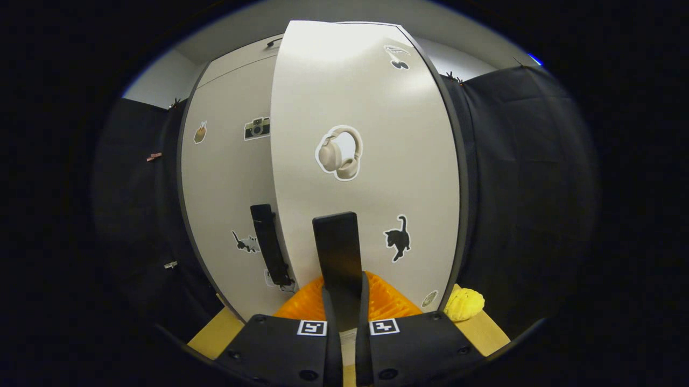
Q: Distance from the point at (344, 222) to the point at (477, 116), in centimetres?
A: Around 60.1 centimetres, point to point.
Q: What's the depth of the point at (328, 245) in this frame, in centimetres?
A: Estimated at 11.4 centimetres.
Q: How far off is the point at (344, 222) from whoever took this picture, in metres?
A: Its depth is about 0.114 metres.
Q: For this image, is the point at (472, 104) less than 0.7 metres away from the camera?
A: yep
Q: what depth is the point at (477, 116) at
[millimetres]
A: About 378 millimetres from the camera.
